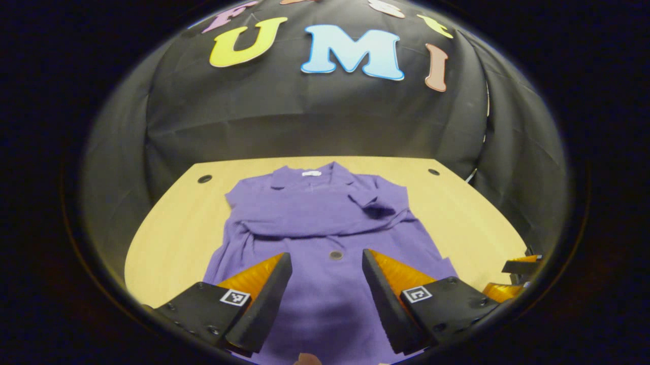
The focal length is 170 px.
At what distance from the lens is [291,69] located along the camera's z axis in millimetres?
436

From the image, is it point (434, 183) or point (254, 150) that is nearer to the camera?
point (434, 183)

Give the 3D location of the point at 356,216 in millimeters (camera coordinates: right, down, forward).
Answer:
(60, 66, 298)

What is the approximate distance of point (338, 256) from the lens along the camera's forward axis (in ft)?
0.804

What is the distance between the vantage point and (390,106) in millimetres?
538

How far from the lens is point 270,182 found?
17.79 inches

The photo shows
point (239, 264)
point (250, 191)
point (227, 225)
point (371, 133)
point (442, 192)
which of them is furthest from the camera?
point (371, 133)

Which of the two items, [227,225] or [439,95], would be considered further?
[439,95]

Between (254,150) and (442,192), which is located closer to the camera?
(442,192)

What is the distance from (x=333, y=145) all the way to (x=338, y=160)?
0.076m

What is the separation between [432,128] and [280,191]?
737 mm

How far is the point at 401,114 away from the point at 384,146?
0.177m

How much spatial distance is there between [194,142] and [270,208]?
63.6 cm

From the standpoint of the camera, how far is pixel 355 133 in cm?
60.4

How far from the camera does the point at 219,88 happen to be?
0.439 meters

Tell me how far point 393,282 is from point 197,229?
39.4 cm

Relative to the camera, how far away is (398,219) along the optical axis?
0.296 m

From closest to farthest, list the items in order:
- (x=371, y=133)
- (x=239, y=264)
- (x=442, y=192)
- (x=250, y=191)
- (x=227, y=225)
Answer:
(x=239, y=264) < (x=227, y=225) < (x=250, y=191) < (x=442, y=192) < (x=371, y=133)

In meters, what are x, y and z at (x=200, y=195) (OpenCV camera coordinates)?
(-0.376, 0.036, 0.383)

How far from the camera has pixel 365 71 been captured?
0.443 metres

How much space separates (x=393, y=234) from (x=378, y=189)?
180 mm

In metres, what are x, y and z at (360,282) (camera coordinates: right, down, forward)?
(0.053, 0.165, 0.200)

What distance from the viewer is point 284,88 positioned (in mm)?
479
